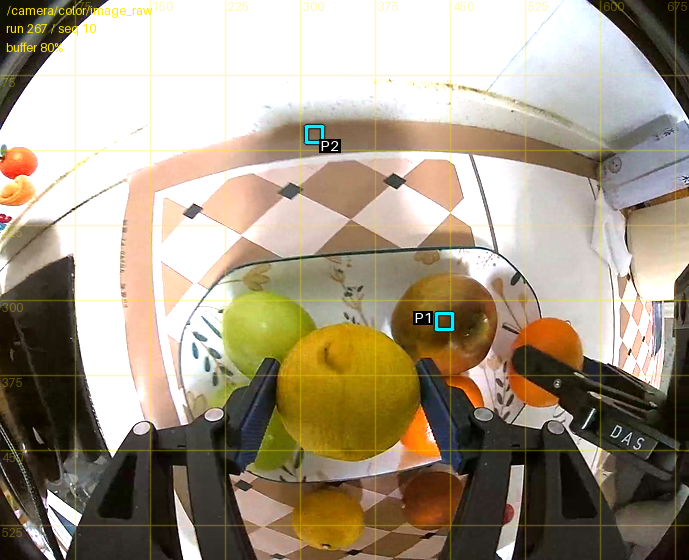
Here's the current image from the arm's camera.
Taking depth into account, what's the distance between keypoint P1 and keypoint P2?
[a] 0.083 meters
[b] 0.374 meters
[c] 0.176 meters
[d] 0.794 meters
[c]
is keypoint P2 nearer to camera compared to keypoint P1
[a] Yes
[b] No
[b]
